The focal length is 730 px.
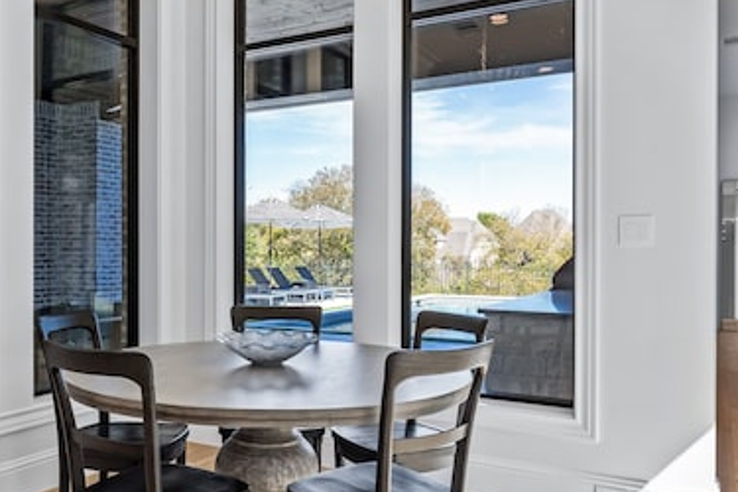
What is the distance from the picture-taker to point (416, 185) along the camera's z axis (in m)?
3.86

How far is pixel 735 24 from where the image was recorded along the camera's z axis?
723 cm

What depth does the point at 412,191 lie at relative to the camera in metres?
3.87

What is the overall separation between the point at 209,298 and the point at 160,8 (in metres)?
1.67

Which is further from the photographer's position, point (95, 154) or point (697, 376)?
point (95, 154)

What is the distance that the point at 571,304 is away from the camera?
11.8 ft

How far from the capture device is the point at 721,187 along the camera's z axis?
34.0ft

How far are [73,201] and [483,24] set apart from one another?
7.47 ft

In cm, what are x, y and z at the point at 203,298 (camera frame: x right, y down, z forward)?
(-96, 30, 414)

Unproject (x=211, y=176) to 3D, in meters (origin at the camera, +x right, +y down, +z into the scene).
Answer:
(-0.91, -0.40, 4.13)

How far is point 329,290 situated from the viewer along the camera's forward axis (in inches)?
160

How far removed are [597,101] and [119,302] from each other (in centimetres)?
266

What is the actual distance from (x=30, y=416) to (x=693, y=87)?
10.5 feet

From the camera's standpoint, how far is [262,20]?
422 centimetres

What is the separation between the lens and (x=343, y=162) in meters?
4.06

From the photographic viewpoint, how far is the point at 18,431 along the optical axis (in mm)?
3154

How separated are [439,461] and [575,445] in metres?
1.08

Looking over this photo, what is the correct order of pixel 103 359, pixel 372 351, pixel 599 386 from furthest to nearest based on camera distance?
pixel 599 386 > pixel 372 351 > pixel 103 359

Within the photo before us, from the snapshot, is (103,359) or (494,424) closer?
(103,359)

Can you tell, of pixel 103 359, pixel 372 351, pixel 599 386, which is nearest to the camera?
pixel 103 359

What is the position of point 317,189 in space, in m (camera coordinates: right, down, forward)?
(-0.30, -0.32, 4.13)

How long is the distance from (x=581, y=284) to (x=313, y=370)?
1.48 metres
